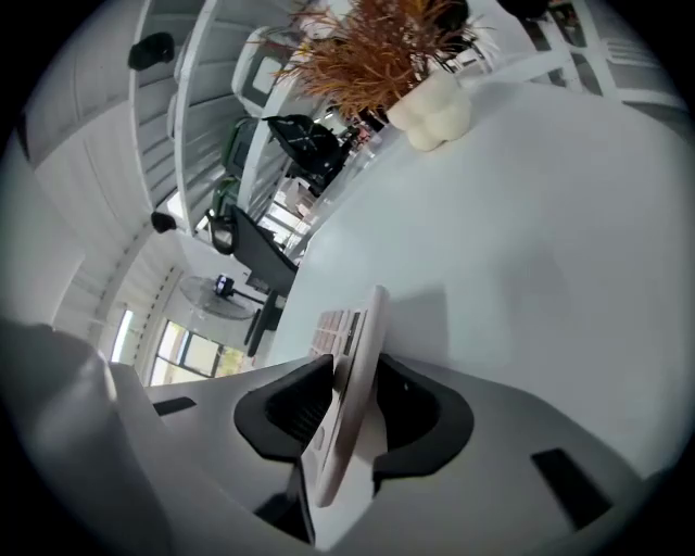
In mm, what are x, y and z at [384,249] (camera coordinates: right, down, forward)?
(35, -31, 176)

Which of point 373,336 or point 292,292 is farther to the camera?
point 292,292

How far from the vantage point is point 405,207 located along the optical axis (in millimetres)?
178

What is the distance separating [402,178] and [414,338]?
223 mm

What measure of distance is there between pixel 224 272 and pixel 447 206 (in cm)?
468.3

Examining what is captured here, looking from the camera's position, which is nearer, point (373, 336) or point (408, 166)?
point (373, 336)

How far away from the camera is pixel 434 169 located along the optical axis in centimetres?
16.1

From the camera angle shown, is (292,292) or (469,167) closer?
(469,167)

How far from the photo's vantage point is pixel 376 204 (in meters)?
0.250

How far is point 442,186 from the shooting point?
141 millimetres

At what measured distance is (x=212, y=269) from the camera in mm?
3327

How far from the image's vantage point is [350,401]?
3.10 inches

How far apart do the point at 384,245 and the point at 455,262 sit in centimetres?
8.8

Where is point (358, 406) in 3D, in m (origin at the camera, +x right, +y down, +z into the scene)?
(0.003, 0.072, 0.078)

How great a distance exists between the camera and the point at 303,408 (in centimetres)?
7.1

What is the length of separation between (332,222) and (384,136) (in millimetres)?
511

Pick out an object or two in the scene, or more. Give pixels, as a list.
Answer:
- calculator [352, 364]

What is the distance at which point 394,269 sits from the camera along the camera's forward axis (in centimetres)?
14.9
